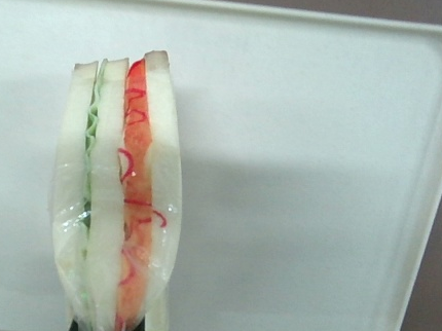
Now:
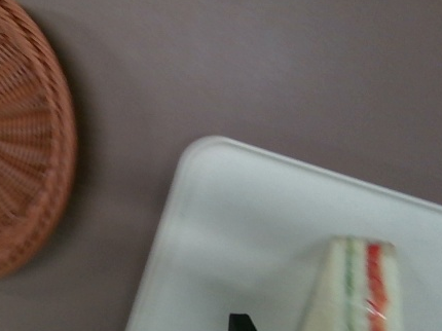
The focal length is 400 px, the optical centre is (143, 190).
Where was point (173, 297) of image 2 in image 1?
out of view
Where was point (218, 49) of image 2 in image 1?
out of view
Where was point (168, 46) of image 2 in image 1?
out of view
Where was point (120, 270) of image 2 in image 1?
out of view
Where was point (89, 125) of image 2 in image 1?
out of view
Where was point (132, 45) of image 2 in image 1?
out of view
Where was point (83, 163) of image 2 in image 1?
out of view
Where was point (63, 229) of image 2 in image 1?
out of view
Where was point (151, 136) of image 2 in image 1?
out of view
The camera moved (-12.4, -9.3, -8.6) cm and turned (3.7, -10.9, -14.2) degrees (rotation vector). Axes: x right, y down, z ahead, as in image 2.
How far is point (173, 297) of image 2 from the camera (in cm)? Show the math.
In image 1: out of view, so can't triangulate
Depth by eye ≈ 39.2 cm
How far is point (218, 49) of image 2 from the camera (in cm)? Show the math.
In image 1: out of view, so can't triangulate
Depth by eye ≈ 34.2 cm
